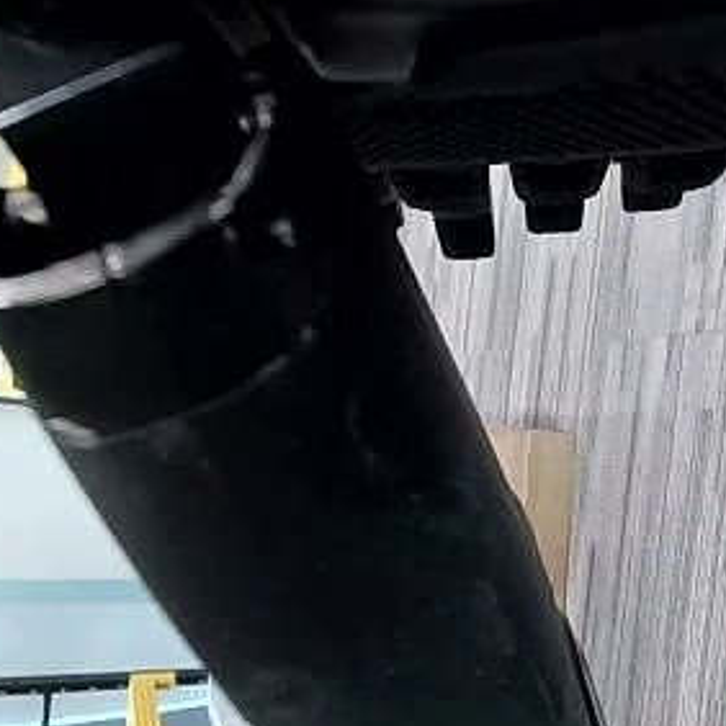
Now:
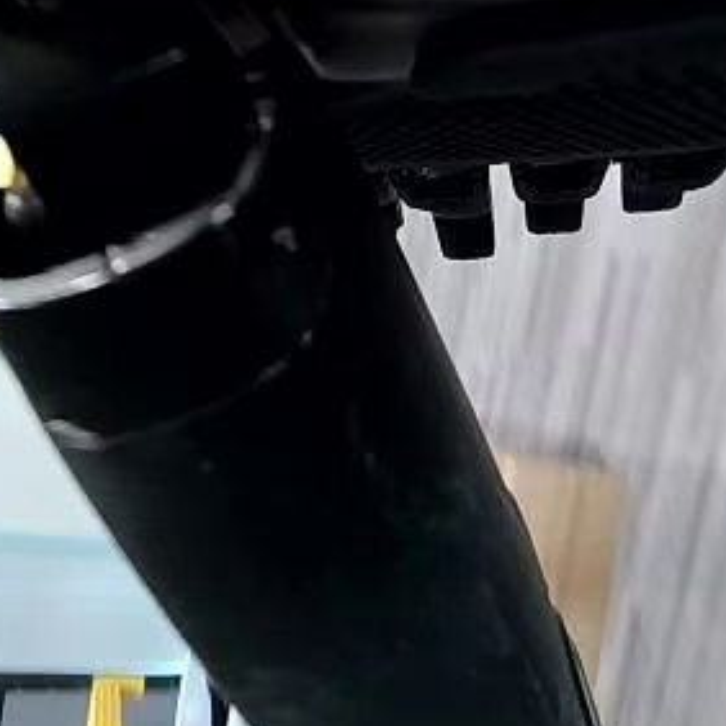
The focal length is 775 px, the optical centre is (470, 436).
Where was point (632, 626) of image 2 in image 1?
[589, 559]
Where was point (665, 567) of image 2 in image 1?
[612, 504]
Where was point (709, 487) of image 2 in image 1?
[637, 431]
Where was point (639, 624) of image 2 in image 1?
[596, 556]
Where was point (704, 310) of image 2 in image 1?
[624, 289]
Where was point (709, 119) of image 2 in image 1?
on the gripper
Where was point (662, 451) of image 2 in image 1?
[601, 411]
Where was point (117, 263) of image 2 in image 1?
on the gripper
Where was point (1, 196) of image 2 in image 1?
on the gripper
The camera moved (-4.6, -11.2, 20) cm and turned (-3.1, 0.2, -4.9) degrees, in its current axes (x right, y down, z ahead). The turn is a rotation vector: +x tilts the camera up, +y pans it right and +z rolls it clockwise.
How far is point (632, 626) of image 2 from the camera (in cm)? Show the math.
Match in image 1: (589, 559)
Lens distortion: small
Without the rotation = (589, 559) rotated by (3.1, -0.2, 4.9) degrees = (576, 526)
Parallax in y = 526 − 626 = -100 px
Pixels from centre = 526 − 436 = 90 px
Depth = (focal length × move down − pixels from centre × move ahead) / parallax = (775 × (-11.2) − 90 × 20) / (-100) = (-8680 − 1800) / (-100) = -10480 / (-100) = 104.8 cm
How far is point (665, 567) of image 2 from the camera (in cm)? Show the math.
Match in image 1: (612, 504)
Lens distortion: small
Without the rotation = (612, 504) rotated by (3.1, -0.2, 4.9) degrees = (604, 474)
Parallax in y = 474 − 567 = -93 px
Pixels from centre = 474 − 436 = 38 px
Depth = (focal length × move down − pixels from centre × move ahead) / parallax = (775 × (-11.2) − 38 × 20) / (-93) = (-8680 − 760) / (-93) = -9440 / (-93) = 101.5 cm
